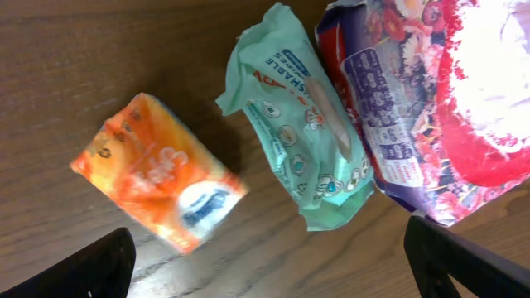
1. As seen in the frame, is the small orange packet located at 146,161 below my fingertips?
No
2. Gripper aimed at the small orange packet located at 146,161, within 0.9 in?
No
